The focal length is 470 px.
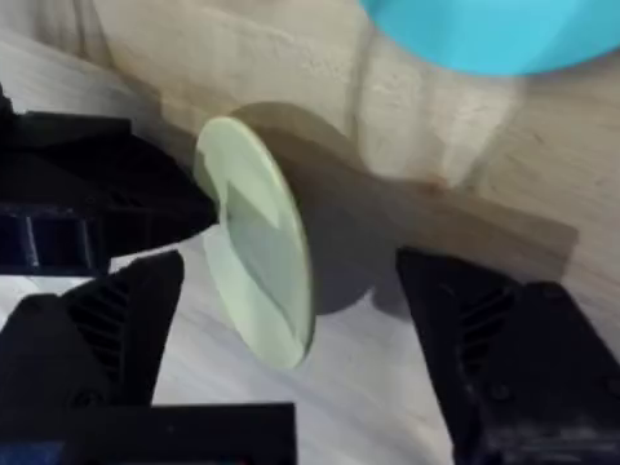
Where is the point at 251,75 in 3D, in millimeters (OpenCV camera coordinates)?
(-26, -68, 204)

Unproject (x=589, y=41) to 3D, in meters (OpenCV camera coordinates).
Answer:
(0.078, -0.053, 0.135)

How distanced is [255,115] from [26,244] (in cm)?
11.0

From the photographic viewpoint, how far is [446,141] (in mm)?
176

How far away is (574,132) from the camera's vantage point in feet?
0.507

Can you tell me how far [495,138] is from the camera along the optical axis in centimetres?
16.7

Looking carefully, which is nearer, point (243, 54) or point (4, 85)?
point (243, 54)

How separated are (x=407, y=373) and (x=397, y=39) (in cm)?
15.7

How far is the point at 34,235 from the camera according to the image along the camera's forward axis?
18.4 cm

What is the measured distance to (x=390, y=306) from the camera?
0.224 meters

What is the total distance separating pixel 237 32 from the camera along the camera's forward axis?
19.8 centimetres

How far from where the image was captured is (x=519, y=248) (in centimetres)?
18.1

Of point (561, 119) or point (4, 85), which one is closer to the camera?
point (561, 119)

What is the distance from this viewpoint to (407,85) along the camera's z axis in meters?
0.173

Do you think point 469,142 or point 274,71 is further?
point 274,71

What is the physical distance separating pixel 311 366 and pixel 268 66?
0.166 metres

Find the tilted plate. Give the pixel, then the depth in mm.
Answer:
[255, 246], 208 mm

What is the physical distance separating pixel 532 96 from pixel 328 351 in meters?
0.164
